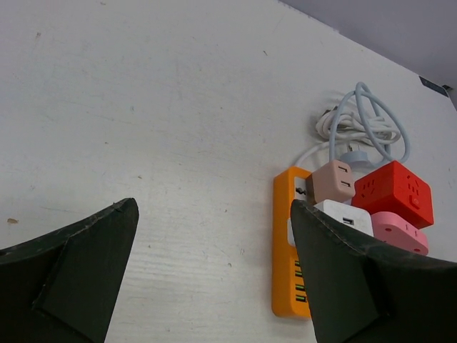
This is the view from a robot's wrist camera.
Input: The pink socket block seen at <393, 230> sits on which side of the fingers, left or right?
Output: right
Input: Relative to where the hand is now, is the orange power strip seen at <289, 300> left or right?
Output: right
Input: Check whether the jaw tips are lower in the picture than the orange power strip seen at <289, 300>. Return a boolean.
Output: false
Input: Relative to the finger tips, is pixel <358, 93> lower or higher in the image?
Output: higher
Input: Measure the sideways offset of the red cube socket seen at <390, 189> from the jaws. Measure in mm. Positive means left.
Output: -183
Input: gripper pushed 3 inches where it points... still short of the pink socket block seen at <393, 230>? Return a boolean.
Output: false
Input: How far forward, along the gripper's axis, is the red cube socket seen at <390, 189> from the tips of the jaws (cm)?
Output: 9.5
